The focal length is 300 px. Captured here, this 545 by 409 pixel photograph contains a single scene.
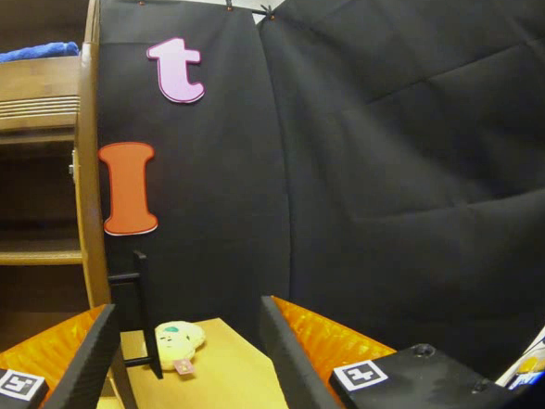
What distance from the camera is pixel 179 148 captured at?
0.946 m

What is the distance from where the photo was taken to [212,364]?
63.5 cm

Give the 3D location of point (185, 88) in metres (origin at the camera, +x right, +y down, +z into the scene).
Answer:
(-0.299, -0.484, 0.981)

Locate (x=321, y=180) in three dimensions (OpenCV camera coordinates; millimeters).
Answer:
(177, -93, 1057)

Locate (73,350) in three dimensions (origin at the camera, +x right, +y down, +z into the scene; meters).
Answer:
(-0.071, 0.069, 0.085)

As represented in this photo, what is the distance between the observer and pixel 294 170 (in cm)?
113.8

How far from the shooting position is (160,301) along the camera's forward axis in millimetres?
882

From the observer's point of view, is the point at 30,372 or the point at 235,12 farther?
the point at 235,12

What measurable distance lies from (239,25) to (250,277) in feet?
4.053

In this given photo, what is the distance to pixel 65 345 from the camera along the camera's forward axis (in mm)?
86

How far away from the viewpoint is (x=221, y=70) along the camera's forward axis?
1070 mm

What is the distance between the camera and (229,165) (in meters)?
1.035

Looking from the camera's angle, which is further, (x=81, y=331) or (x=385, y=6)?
(x=385, y=6)

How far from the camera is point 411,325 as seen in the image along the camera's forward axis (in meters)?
0.744

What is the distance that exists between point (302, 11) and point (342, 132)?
656mm

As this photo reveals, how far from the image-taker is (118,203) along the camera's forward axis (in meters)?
0.813

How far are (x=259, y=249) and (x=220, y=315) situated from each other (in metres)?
0.302

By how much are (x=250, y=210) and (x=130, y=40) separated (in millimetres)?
877

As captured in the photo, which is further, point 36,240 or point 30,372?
point 36,240

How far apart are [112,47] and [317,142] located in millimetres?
868

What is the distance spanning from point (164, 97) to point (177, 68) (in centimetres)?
16.6

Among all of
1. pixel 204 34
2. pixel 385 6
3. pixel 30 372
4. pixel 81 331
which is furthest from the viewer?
pixel 204 34

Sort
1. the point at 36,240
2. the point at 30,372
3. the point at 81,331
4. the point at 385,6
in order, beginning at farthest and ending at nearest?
the point at 385,6, the point at 36,240, the point at 81,331, the point at 30,372
